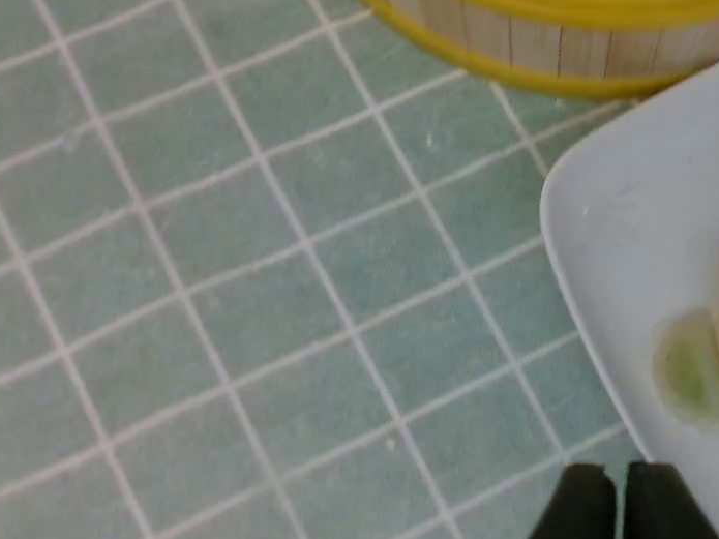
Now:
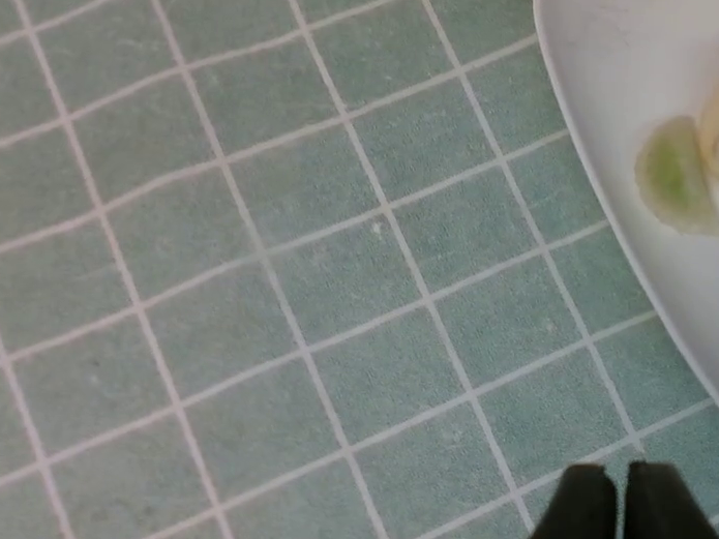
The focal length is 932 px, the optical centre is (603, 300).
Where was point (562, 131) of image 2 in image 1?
[574, 334]
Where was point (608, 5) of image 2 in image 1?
[617, 200]
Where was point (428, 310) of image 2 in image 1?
[448, 526]
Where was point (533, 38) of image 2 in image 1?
[540, 241]
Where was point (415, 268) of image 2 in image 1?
[432, 483]
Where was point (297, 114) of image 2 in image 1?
[304, 330]
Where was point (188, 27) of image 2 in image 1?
[188, 244]
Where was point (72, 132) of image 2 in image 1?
[72, 365]
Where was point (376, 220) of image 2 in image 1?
[389, 436]
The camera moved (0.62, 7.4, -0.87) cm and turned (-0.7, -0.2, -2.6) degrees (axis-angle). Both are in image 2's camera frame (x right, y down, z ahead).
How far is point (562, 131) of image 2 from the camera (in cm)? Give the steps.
Match in image 1: (574, 334)
Lens distortion: small
With the camera's turn undone = (574, 334) rotated by (0.7, 0.2, 2.6) degrees = (576, 321)
Parallax in y = 321 - 131 = 190 px
Pixels from centre = 321 - 300 = 21 px
Depth = (focal length * move down - pixels from centre * move ahead) / parallax = (932 * 7.4 - 21 * (-0.87)) / 190 = (6896.8 - (-18.27)) / 190 = 6915.07 / 190 = 36.4 cm
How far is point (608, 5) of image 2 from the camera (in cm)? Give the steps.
Match in image 1: (617, 200)
Lens distortion: small
With the camera's turn undone = (617, 200) rotated by (0.7, 0.2, 2.6) degrees = (625, 189)
Parallax in y = 189 - 5 = 184 px
Pixels from centre = 189 - 300 = -111 px
Depth = (focal length * move down - pixels from centre * move ahead) / parallax = (932 * 7.4 - (-111) * (-0.87)) / 184 = (6896.8 - 96.57) / 184 = 6800.23 / 184 = 37.0 cm
